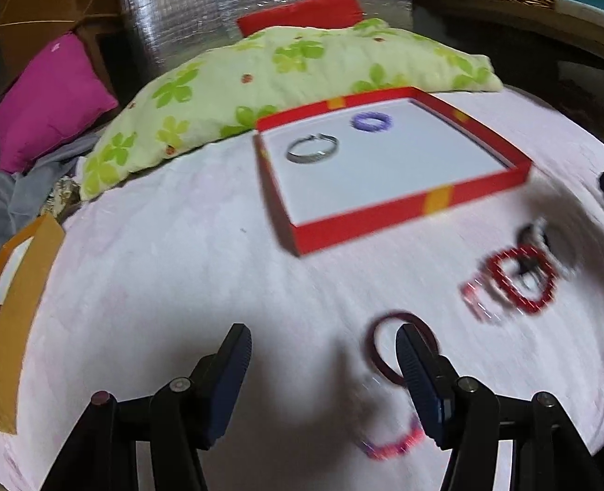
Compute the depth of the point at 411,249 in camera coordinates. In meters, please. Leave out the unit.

0.214

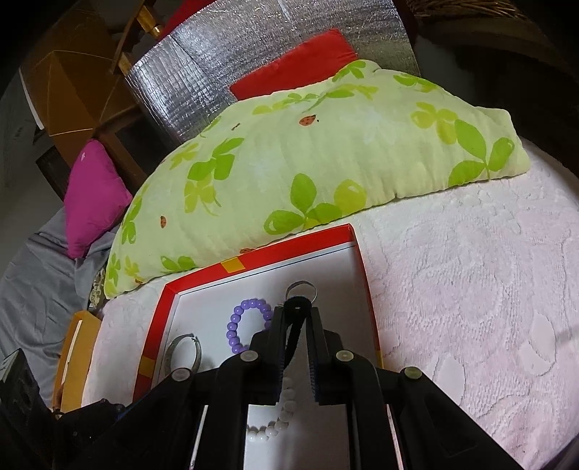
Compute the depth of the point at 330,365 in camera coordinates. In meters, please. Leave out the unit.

0.076

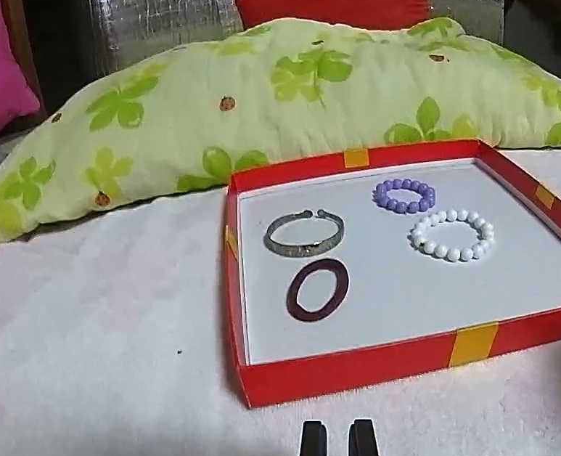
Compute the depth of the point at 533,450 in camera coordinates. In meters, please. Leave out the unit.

0.170

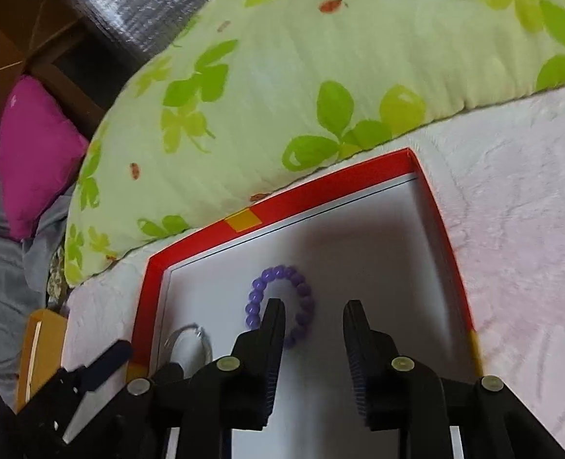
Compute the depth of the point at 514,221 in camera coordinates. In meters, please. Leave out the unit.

0.138

